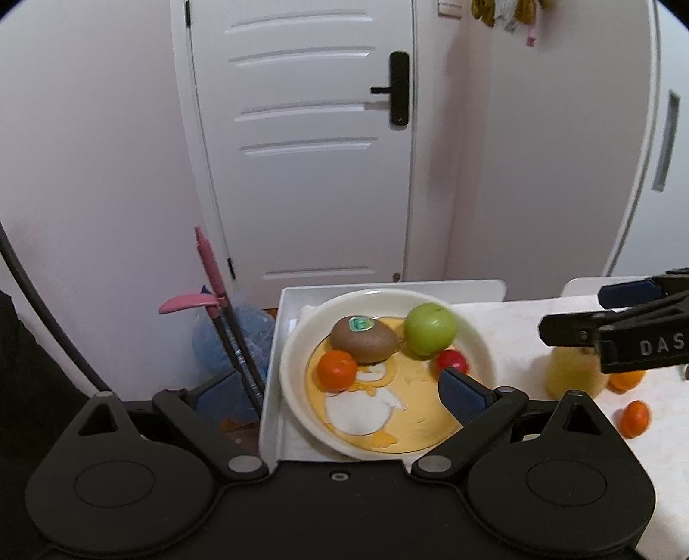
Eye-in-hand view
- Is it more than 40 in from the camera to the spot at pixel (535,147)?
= nope
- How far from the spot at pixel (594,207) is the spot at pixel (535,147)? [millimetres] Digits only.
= 250
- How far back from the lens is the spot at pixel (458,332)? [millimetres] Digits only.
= 320
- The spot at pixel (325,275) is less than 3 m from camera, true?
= yep
